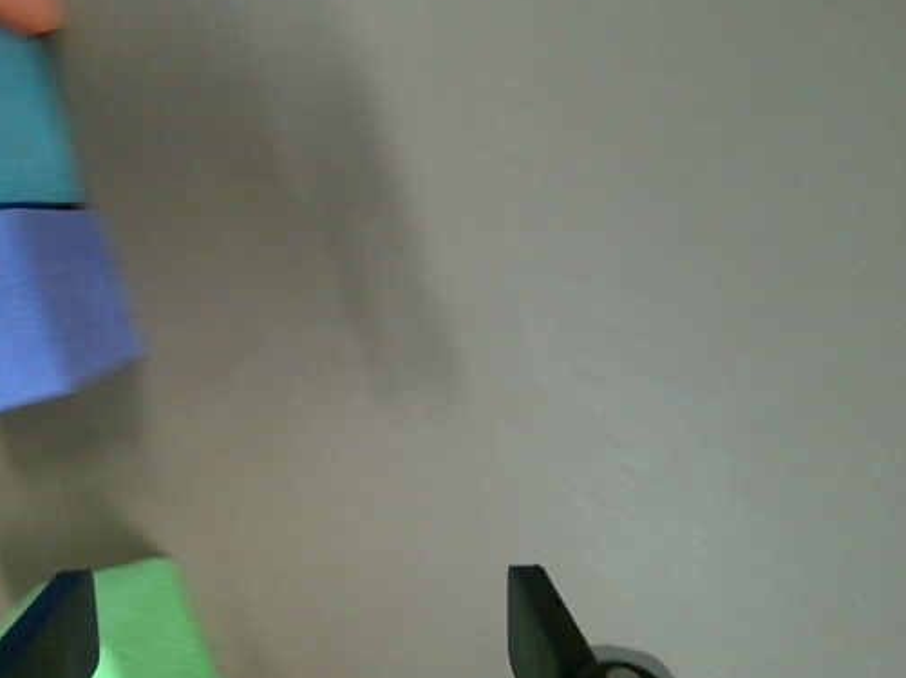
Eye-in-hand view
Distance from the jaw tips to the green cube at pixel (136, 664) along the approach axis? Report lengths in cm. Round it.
8cm
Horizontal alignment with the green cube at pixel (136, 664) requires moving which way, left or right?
left
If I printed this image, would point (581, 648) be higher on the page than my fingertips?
no
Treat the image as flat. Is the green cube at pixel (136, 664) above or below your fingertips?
below
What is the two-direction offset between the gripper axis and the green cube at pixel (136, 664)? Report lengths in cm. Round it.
6cm to the left / 7cm down
